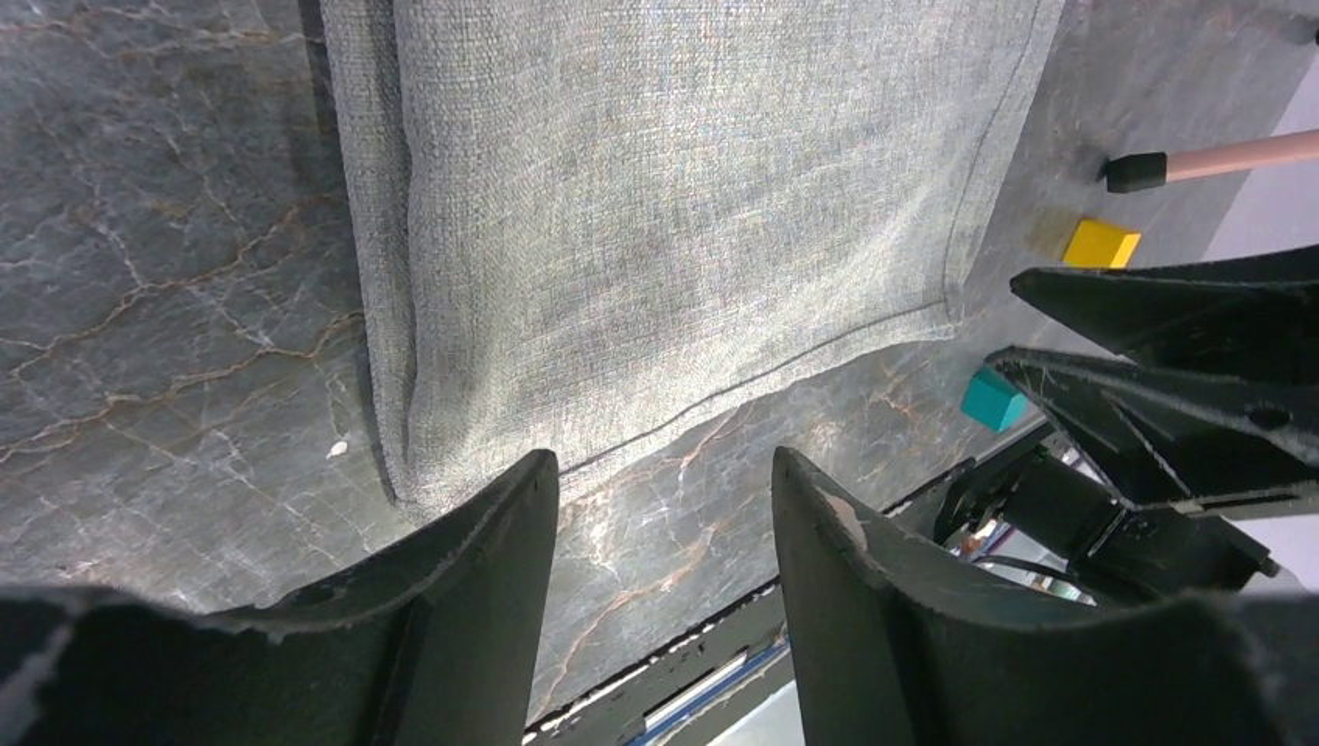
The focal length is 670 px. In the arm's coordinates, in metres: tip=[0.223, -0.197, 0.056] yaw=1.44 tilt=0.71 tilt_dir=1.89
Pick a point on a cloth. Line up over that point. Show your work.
Cloth: pixel (675, 182)
Where the gripper would land: (562, 374)
Offset right in the image: about 0.042 m
Offset up in the image: about 0.042 m
Image right, in the arm's axes = (cos(yaw), sin(yaw)) = (cos(1.44), sin(1.44)) = (0.130, 0.991)
Image up, in the arm's axes = (-sin(yaw), cos(yaw)) = (-0.991, 0.130)
Move = offset right * image right + offset up * image up = 0.042 * (0.130, 0.991) + 0.042 * (-0.991, 0.130) = (-0.036, 0.047) m
Goal = tip + move = (0.223, -0.197) + (-0.036, 0.047) = (0.187, -0.150) m
Length of the move = sqrt((-0.036)^2 + 0.047^2) = 0.059 m
Already lined up (within 0.02 m)? 0.059 >= 0.02, so no
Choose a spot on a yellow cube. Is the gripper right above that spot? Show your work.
Yellow cube: pixel (1102, 247)
Where the gripper would land: (562, 374)
Offset right in the image: about 0.335 m
Offset up in the image: about -0.051 m (as if seen from straight overhead; perspective puts the point's pixel above the landing spot)
Image right, in the arm's axes = (cos(yaw), sin(yaw)) = (cos(1.44), sin(1.44)) = (0.130, 0.991)
Image up, in the arm's axes = (-sin(yaw), cos(yaw)) = (-0.991, 0.130)
Move = offset right * image right + offset up * image up = 0.335 * (0.130, 0.991) + (-0.051) * (-0.991, 0.130) = (0.094, 0.325) m
Goal = tip + move = (0.223, -0.197) + (0.094, 0.325) = (0.317, 0.128) m
Length of the move = sqrt(0.094^2 + 0.325^2) = 0.338 m
Lined up (within 0.02 m)? 0.338 >= 0.02, so no
